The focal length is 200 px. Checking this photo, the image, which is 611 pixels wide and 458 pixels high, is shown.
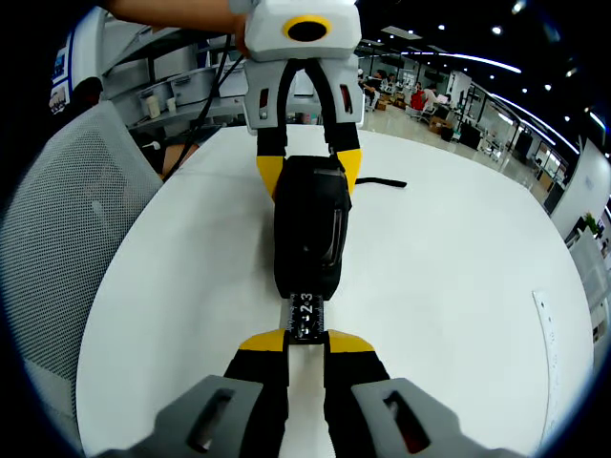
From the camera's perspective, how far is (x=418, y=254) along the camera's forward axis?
184mm

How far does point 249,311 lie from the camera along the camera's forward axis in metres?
0.138

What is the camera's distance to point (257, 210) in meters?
0.212

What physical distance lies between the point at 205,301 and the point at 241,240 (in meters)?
0.067

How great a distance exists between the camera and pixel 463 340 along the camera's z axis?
0.121 meters

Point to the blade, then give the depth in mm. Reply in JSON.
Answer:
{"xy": [305, 312], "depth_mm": 123}

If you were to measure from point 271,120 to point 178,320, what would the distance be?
17.0 centimetres

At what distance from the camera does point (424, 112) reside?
10.896 feet

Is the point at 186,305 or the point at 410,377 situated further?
the point at 186,305

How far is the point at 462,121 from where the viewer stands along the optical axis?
9.036 feet

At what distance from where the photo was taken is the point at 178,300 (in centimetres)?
13.6

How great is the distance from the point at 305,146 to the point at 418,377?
358mm

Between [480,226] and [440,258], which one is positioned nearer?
[440,258]

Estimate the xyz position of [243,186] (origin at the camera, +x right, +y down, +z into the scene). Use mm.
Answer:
(-82, -63, 241)

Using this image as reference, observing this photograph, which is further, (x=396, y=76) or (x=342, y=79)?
(x=396, y=76)

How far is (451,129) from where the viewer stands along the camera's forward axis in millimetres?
2841

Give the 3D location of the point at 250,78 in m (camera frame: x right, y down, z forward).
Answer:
(-0.045, -0.123, 0.118)

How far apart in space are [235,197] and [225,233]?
2.31 inches
